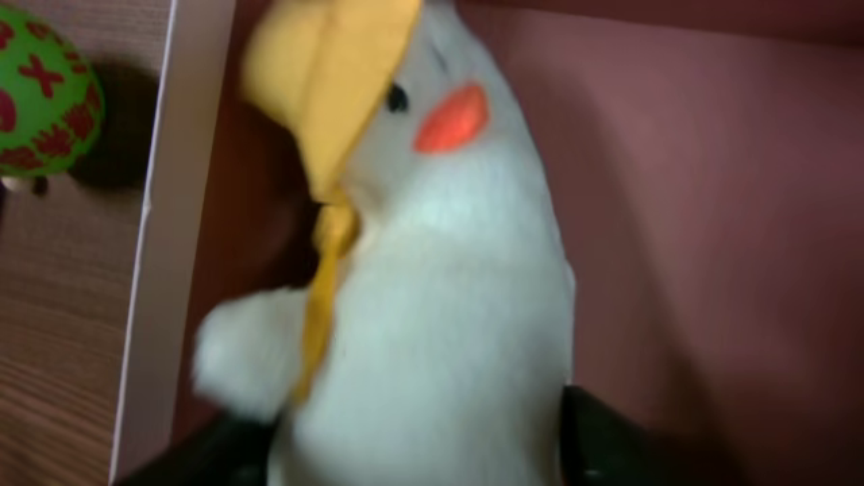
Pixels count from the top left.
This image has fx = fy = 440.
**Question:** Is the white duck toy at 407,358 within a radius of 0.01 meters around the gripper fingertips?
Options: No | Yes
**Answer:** No

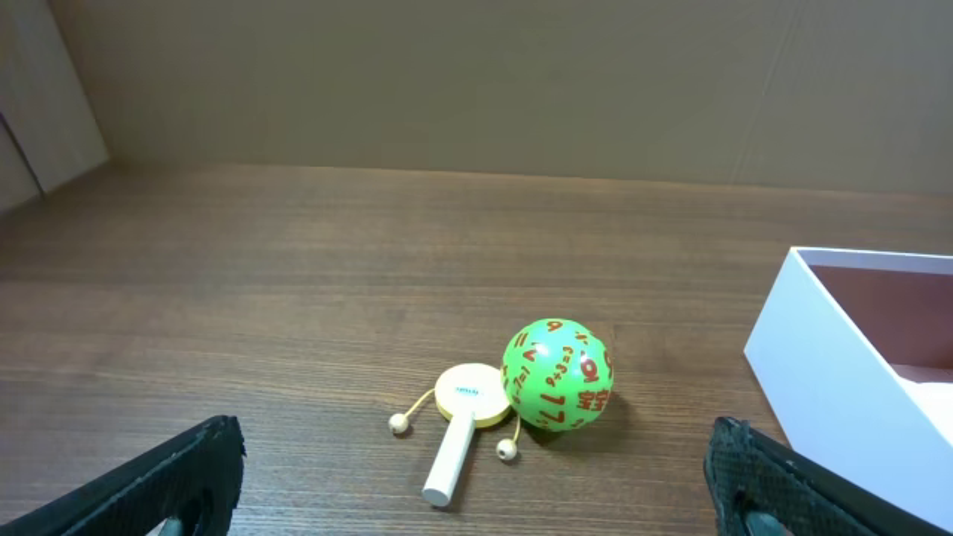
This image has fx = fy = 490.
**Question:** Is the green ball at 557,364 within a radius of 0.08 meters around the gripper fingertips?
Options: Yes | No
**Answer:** No

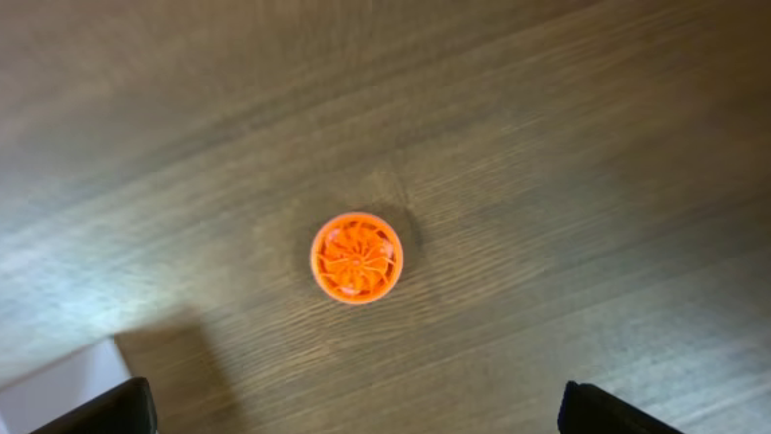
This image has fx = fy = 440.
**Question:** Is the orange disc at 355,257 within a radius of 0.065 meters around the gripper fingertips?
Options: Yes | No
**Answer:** No

